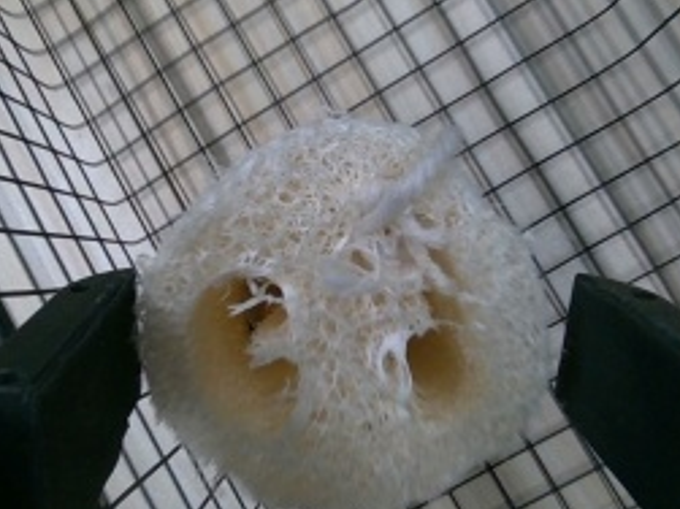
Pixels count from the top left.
If the basket at (638, 66) is the target, which direction of camera turn would correct the aim, right or left?
1: right
2: left
1
To look directly at the basket at (638, 66), should a person facing the camera head-on turn left or right?
1: right
2: left
2
